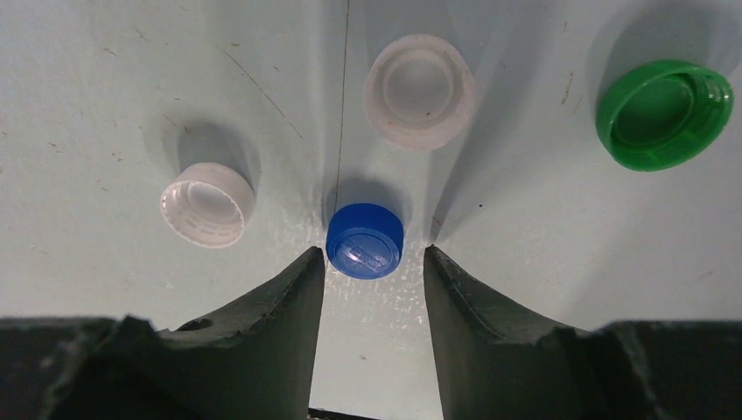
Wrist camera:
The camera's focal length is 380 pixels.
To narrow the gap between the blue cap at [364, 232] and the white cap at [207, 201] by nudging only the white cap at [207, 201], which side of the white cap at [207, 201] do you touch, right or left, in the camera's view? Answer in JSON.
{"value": "left"}

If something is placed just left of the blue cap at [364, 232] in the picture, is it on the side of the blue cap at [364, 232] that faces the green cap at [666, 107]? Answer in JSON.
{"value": "no"}

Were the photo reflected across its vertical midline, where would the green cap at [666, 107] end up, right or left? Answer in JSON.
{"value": "left"}

